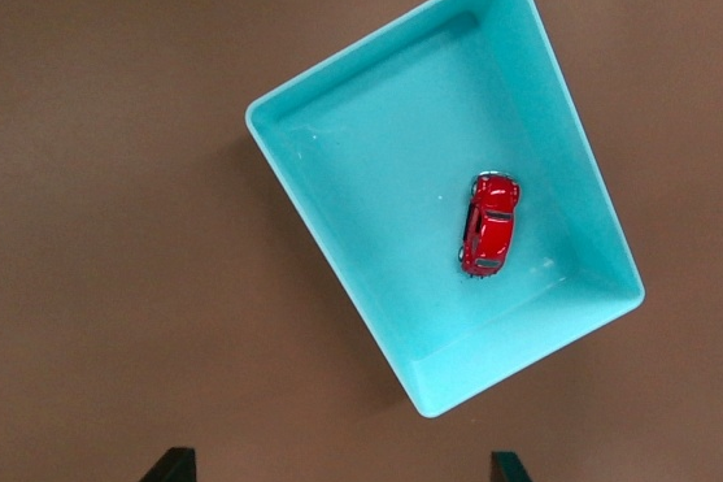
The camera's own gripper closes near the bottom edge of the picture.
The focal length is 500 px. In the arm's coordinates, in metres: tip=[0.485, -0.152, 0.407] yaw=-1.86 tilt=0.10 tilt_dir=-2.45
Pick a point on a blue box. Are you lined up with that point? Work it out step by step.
Blue box: at (375, 140)
Spot straight below the gripper: (336, 283)
Gap right in the image ≈ 0.038 m
Gap up in the image ≈ 0.132 m
Image right, in the arm's axes = (cos(yaw), sin(yaw)) = (cos(-1.86), sin(-1.86)) = (-0.285, -0.958)
Image up, in the arm's axes = (-sin(yaw), cos(yaw)) = (0.958, -0.285)
Move = gap right × image right + gap up × image up = 0.038 × (-0.285, -0.958) + 0.132 × (0.958, -0.285) = (0.116, -0.074) m
Goal = tip + move = (0.485, -0.152) + (0.116, -0.074) = (0.601, -0.226) m
Length of the move = √(0.116² + (-0.074)²) = 0.138 m
Lined up (within 0.02 m)? 0.138 ≥ 0.02, so no
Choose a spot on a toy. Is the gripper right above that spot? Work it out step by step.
Toy: at (491, 213)
Spot straight below the gripper: (336, 283)
Gap right in the image ≈ 0.139 m
Gap up in the image ≈ 0.066 m
Image right, in the arm's axes = (cos(yaw), sin(yaw)) = (cos(-1.86), sin(-1.86)) = (-0.285, -0.958)
Image up, in the arm's axes = (-sin(yaw), cos(yaw)) = (0.958, -0.285)
Move = gap right × image right + gap up × image up = 0.139 × (-0.285, -0.958) + 0.066 × (0.958, -0.285) = (0.024, -0.152) m
Goal = tip + move = (0.485, -0.152) + (0.024, -0.152) = (0.509, -0.304) m
Length of the move = √(0.024² + (-0.152)²) = 0.154 m
Lined up (within 0.02 m)? 0.154 ≥ 0.02, so no
